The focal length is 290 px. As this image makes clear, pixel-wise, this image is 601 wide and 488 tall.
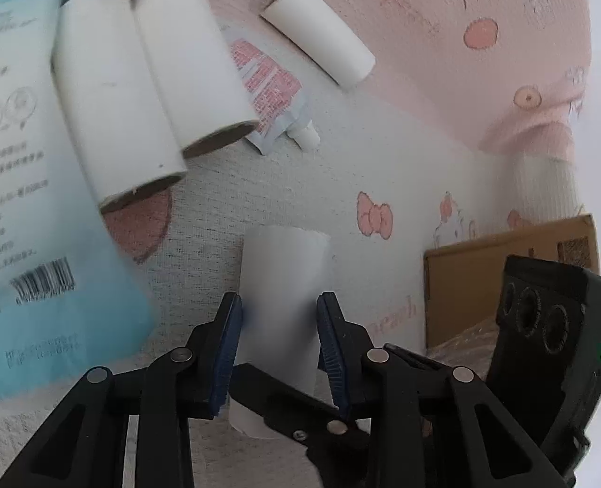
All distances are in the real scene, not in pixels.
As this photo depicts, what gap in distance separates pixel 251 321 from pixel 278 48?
189 mm

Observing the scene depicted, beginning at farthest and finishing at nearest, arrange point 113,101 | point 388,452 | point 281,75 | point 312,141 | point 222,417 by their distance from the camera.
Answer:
point 312,141
point 281,75
point 222,417
point 113,101
point 388,452

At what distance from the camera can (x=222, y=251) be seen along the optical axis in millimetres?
141

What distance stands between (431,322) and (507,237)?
0.117 m

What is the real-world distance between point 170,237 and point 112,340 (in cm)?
5.6

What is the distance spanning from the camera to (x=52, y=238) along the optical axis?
0.066 metres

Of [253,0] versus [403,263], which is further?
[403,263]

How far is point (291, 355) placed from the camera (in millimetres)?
119

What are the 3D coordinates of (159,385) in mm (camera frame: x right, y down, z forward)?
(-38, 39, 65)

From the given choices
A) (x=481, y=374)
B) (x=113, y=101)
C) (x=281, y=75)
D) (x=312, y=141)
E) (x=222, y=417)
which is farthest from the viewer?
(x=481, y=374)

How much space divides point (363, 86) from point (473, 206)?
33.3 centimetres

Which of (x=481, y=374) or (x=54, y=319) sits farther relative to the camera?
(x=481, y=374)

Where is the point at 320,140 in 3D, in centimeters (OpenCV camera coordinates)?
(1.5, -7.6, 20.1)

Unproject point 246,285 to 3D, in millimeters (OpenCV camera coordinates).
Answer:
(-25, 19, 129)

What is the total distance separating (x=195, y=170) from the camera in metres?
0.135

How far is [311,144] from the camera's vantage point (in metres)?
0.182

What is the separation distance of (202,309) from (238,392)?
1.73 inches

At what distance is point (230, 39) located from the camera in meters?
0.143

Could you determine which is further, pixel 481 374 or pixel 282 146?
pixel 481 374

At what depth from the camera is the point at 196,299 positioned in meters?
0.129

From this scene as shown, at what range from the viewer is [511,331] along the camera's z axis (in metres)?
0.110

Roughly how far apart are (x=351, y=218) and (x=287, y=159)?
2.65 inches

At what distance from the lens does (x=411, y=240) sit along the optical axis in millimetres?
273
